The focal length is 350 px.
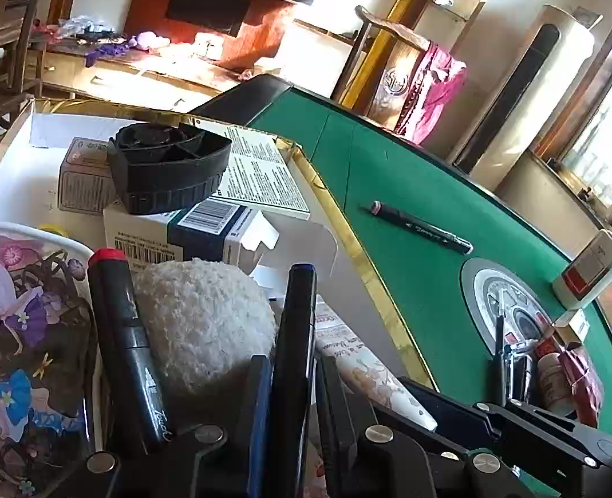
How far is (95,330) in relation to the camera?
4.02 inches

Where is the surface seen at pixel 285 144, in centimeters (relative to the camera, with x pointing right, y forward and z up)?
(-1.7, 30.3, 9.2)

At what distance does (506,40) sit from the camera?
1635 millimetres

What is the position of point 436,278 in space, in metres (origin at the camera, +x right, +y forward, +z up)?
(0.131, 0.337, -0.027)

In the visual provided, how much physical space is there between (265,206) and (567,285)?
21.41 inches

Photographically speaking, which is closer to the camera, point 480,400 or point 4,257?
point 4,257

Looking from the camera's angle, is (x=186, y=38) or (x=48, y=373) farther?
(x=186, y=38)

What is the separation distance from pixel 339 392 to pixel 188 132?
157 millimetres

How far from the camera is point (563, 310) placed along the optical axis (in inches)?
18.32

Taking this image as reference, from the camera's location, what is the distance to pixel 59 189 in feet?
0.56

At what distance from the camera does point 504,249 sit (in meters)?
0.50

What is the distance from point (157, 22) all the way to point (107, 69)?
516mm

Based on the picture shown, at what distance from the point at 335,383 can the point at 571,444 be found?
0.421 ft

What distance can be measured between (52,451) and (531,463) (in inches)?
7.34

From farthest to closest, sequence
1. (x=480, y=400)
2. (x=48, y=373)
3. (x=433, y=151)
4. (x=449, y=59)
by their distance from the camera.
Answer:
(x=433, y=151), (x=449, y=59), (x=480, y=400), (x=48, y=373)

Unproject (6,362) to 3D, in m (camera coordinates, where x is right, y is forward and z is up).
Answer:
(-0.093, 0.075, -0.032)

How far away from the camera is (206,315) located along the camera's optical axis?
0.11 metres

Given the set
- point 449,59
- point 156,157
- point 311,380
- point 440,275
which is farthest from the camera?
point 449,59

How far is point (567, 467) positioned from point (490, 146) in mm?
2037

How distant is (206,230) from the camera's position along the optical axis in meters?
0.15

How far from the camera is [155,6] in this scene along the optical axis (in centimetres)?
175.4

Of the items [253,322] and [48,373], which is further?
[253,322]

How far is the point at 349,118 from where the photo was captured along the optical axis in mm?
636
